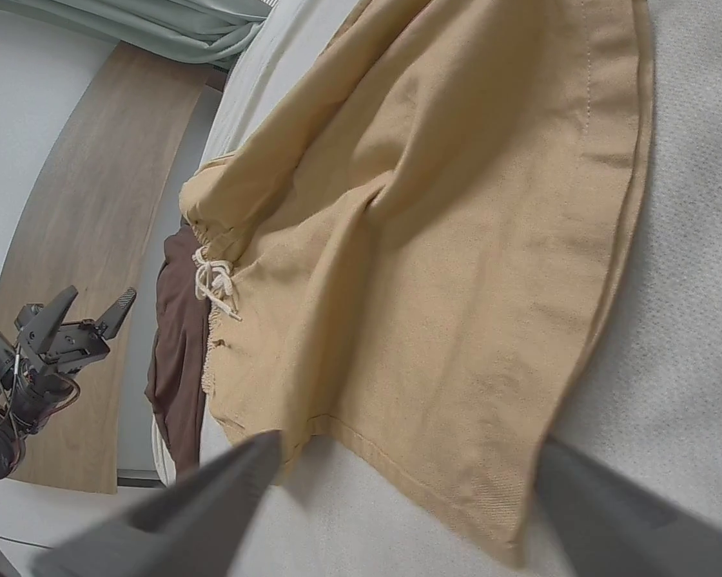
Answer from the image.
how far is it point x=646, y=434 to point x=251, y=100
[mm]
About 680 mm, straight-line.
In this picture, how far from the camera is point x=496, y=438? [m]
I'd estimate 0.110 m.
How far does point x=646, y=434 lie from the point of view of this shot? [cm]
7.1 cm from the camera.
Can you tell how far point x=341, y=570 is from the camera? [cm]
Approximately 16.1 cm.
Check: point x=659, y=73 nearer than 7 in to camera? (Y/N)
Y.
